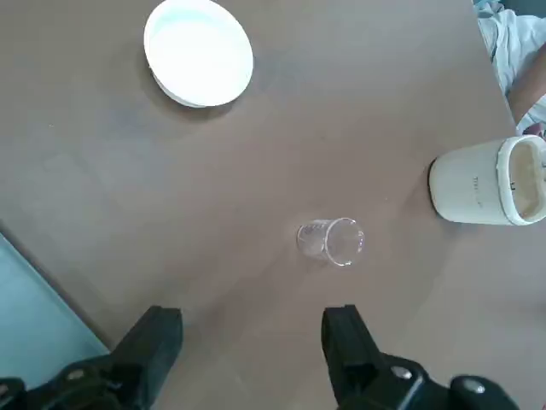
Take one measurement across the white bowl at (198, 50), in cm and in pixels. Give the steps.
Physical span ≈ 11.8 cm
Edges: (145, 53), (252, 53)
Span in the image = 252 − 145 = 107 px
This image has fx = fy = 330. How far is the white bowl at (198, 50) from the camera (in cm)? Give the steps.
Depth = focal length × physical span / span in the image = 330 × 11.8 / 107 = 36.4 cm
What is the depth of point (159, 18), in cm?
36.0
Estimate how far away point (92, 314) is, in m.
0.34
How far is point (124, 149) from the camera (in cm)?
36.0
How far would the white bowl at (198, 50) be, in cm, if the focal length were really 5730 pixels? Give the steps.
Depth = focal length × physical span / span in the image = 5730 × 11.8 / 107 = 631.9 cm
